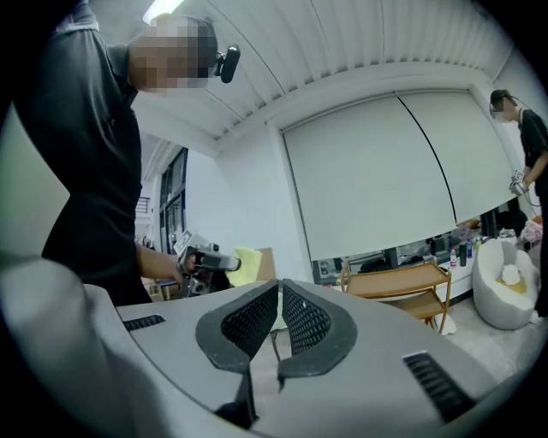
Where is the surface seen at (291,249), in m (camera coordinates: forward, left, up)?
(1.322, -0.127, -0.322)

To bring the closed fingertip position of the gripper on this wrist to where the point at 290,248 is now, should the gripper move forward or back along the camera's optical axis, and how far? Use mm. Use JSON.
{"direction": "forward", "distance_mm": 1222}

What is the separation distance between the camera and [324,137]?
141.5 cm

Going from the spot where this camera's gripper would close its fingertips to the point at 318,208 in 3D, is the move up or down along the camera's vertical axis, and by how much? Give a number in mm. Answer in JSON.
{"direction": "up", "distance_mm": 166}

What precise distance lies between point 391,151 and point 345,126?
2.065 feet

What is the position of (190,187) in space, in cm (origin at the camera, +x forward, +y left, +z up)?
(249.6, 195.4, 67.6)

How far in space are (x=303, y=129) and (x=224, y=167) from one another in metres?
1.339

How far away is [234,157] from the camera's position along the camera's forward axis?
1.861 m

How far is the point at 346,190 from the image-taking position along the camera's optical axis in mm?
1282

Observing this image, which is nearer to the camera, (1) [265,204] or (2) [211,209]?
(1) [265,204]

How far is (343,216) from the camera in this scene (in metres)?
1.279

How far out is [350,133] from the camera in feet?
4.174

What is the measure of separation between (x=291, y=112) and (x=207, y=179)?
1794mm

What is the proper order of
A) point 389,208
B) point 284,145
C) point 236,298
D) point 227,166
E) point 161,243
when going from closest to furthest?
point 236,298
point 389,208
point 284,145
point 227,166
point 161,243

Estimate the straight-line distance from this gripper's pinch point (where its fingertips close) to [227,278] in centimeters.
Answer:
18.8

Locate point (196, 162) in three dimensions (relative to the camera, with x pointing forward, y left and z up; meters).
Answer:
(2.479, 1.847, 1.259)

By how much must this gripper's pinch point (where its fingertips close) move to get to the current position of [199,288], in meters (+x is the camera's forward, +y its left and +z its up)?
(0.127, 0.165, -0.098)

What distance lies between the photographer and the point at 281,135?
1650 millimetres

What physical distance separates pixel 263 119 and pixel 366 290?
2.177 metres

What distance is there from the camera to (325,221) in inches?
53.72

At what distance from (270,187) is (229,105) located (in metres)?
1.359

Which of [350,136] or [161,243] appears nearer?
[350,136]

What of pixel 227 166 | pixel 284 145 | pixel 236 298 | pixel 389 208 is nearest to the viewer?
pixel 236 298

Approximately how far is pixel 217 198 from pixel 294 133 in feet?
5.059

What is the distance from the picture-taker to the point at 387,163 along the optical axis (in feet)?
3.554

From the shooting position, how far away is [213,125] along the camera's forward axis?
67.22 inches

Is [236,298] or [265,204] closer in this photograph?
[236,298]
